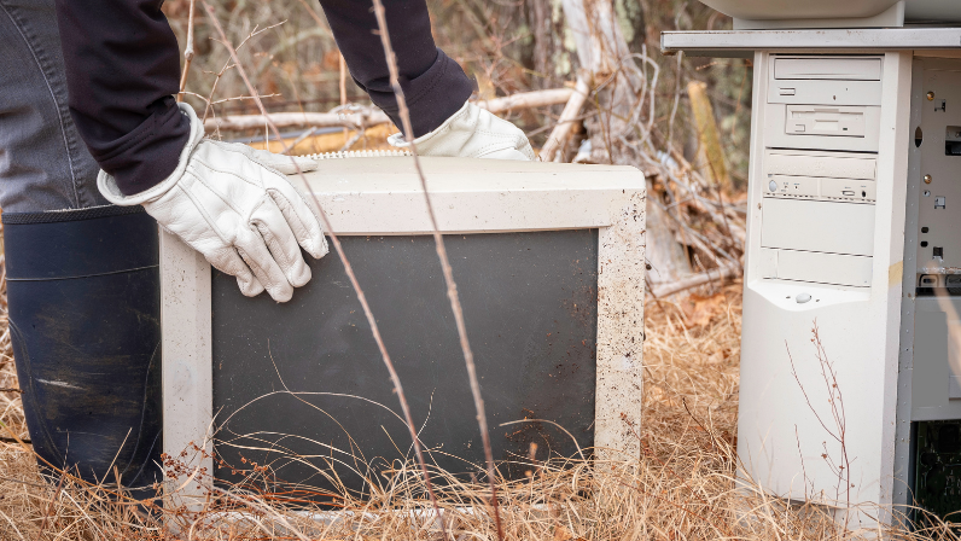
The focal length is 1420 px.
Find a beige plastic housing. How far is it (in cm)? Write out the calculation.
Location: (405, 213)
Edge pixels: (166, 343), (644, 230)
Apparent span = √((644 − 166)² + (343 − 230)²) = 491 px
Real span ≈ 42.6 cm
Depth = focal length × real span ÷ apparent span = 1420 × 42.6 ÷ 491 = 123.2 cm
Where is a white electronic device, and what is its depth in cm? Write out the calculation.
Location: (331, 354)
Edge pixels: (166, 411), (644, 263)
Apparent span = √((644 − 166)² + (411 − 263)²) = 500 px
Real span ≈ 43.6 cm
Depth = focal length × real span ÷ apparent span = 1420 × 43.6 ÷ 500 = 123.8 cm
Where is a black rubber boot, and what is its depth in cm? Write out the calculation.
Location: (87, 343)
Edge pixels: (73, 209), (108, 482)
Apparent span = √((108 − 73)² + (482 − 209)²) = 275 px
Real span ≈ 25.5 cm
Depth = focal length × real span ÷ apparent span = 1420 × 25.5 ÷ 275 = 131.7 cm
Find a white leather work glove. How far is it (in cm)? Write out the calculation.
Location: (237, 213)
Edge pixels: (103, 172), (320, 256)
Apparent span = √((320 − 103)² + (256 − 172)²) = 233 px
Real span ≈ 19.7 cm
Depth = focal length × real span ÷ apparent span = 1420 × 19.7 ÷ 233 = 120.1 cm
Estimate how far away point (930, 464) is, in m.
1.262
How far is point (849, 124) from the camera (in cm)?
122.6
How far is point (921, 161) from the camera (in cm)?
121.9
